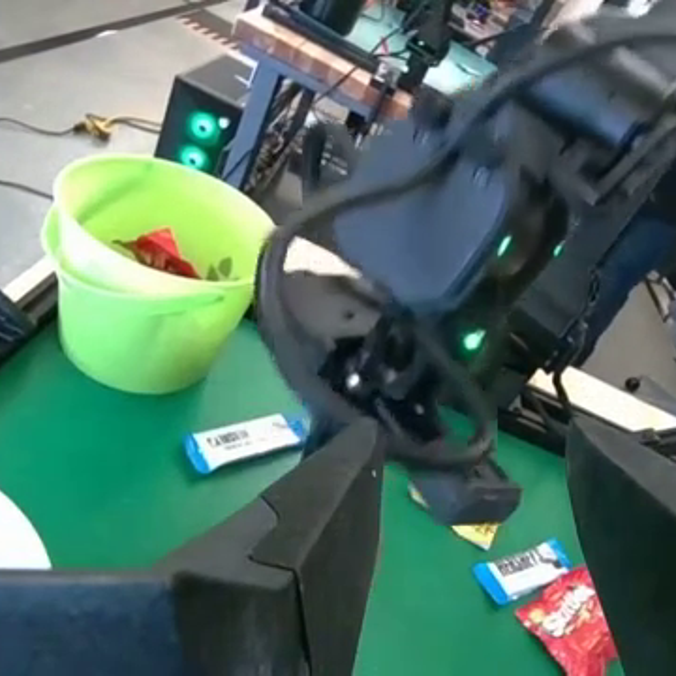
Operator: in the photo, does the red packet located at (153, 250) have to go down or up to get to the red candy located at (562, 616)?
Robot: down
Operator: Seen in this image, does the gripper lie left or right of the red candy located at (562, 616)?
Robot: left
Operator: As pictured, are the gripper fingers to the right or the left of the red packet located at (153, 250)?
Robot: right
